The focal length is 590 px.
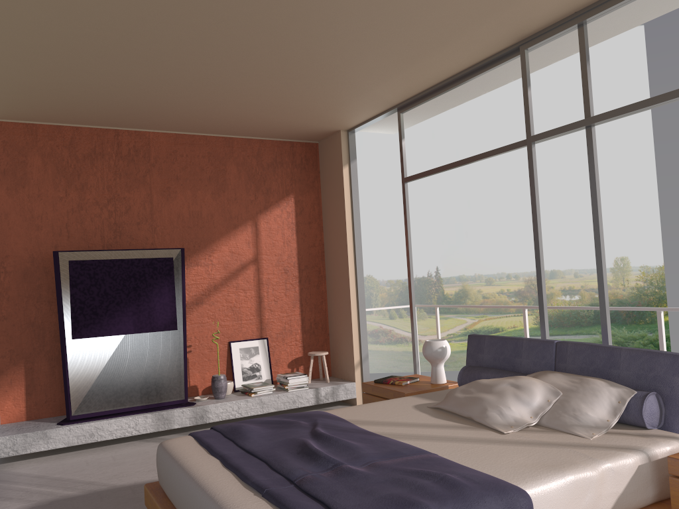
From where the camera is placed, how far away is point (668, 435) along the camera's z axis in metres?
2.89

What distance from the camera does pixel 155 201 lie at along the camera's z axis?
629cm

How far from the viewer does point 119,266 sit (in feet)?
18.7

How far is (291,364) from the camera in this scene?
22.7 ft

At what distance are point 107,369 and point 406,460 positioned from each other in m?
3.78

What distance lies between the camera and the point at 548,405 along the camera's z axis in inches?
127

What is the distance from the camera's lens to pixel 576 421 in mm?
3051

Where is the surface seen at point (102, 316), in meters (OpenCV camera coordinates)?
(-2.24, 0.59, 5.56)

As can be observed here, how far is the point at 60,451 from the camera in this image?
5450 mm

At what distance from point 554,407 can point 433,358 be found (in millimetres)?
1455

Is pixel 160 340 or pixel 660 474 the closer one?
pixel 660 474

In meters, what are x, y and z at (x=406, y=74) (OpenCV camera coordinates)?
(0.58, -1.55, 5.05)

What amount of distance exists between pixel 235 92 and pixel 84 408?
3.19 metres

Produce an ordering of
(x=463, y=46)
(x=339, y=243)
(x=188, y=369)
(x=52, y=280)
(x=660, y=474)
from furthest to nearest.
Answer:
(x=339, y=243) > (x=188, y=369) > (x=52, y=280) > (x=463, y=46) > (x=660, y=474)

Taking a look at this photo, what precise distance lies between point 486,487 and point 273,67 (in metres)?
3.58

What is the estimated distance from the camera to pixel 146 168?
6.27 meters

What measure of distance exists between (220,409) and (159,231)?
1.98 m

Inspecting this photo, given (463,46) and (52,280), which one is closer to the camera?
(463,46)

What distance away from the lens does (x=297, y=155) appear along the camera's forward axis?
7131mm

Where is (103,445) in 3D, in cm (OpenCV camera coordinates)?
(-224, 181, 558)

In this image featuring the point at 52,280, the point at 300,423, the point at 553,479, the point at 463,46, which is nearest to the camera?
the point at 553,479

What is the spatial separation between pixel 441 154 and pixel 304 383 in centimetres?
1833

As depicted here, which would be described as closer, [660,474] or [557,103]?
[660,474]
